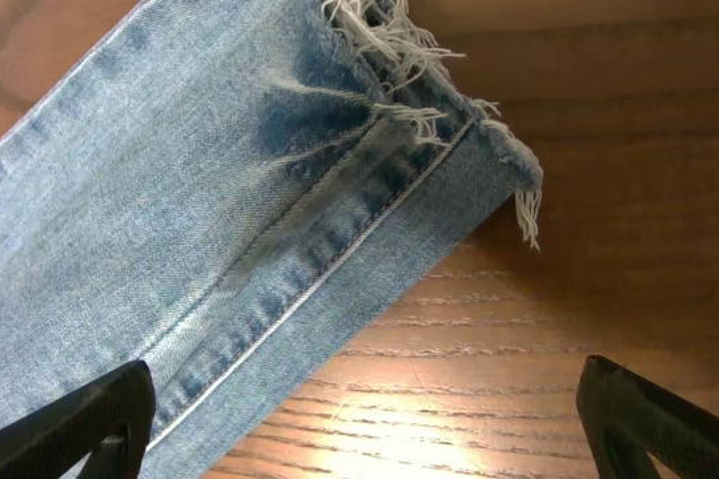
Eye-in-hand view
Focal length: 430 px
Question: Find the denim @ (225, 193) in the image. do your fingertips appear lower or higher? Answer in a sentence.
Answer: The fingertips are lower in the image.

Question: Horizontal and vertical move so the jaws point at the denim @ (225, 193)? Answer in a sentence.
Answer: In the plane normal to the approach direction, the tool must move to align with the denim by 4.8 cm left and 2.3 cm up.

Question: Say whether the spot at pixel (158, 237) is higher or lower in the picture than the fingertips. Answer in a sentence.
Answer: In the picture, the spot at pixel (158, 237) appears higher than the fingertips.

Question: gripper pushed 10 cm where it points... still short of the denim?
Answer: no

